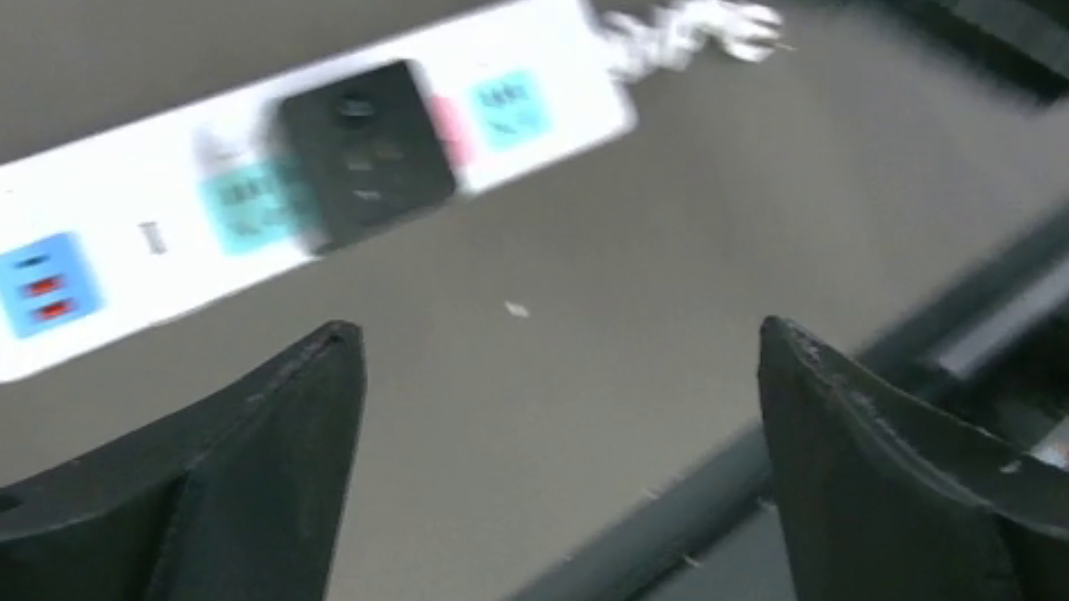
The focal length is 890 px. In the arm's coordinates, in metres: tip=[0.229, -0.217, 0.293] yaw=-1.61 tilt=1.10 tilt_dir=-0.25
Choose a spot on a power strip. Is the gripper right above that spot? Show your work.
Power strip: at (57, 252)
Where the gripper would land: (330, 371)
Error right in the picture ≈ -0.111 m
Error up in the picture ≈ 0.044 m
Picture right, in the arm's axes = (cos(yaw), sin(yaw)) = (cos(-1.61), sin(-1.61)) = (-0.039, -0.999)
Picture up, in the arm's axes = (-sin(yaw), cos(yaw)) = (0.999, -0.039)
Move = error right × picture right + error up × picture up = -0.111 × (-0.039, -0.999) + 0.044 × (0.999, -0.039) = (0.048, 0.109) m
New position = tip + move = (0.229, -0.217) + (0.048, 0.109) = (0.277, -0.108) m
Distance to move = √(0.048² + 0.109²) = 0.119 m
Lined up (within 0.02 m)? 0.119 ≥ 0.02, so no
